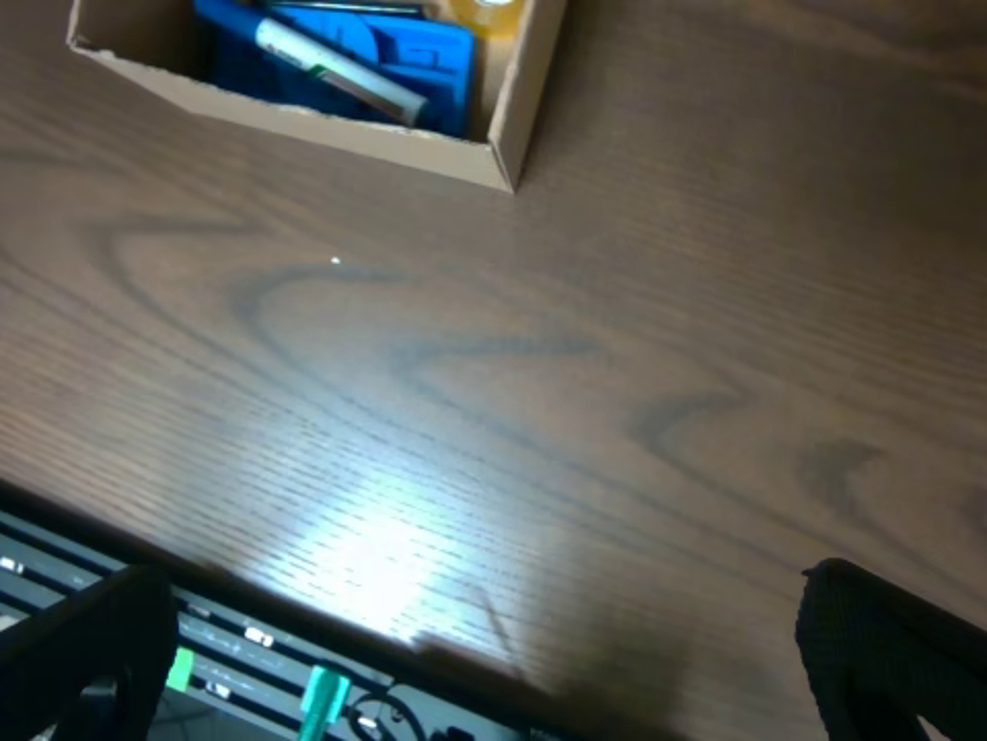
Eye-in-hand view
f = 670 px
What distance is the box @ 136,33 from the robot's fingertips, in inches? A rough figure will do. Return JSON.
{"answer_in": 13}
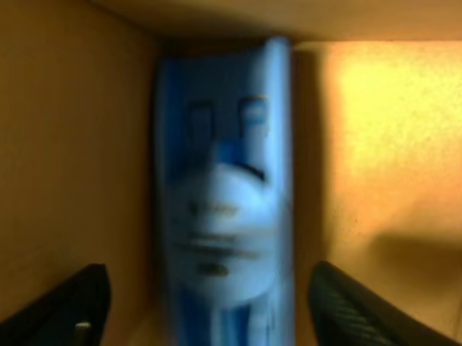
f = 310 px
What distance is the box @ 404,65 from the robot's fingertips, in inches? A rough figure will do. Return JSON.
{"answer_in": 4}
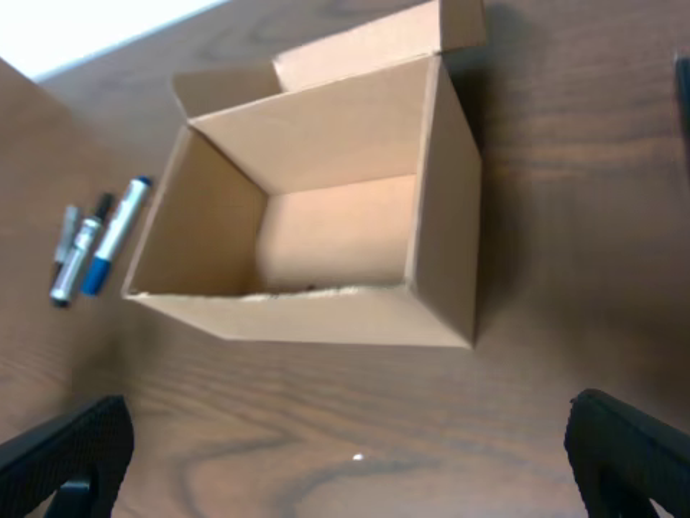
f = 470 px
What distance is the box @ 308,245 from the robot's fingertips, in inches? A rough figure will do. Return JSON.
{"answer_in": 11}
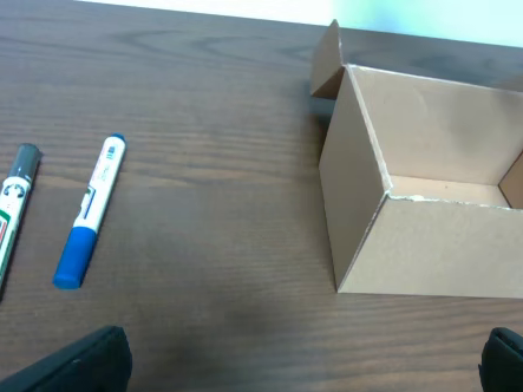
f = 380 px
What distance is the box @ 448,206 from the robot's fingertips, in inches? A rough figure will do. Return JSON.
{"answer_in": 6}
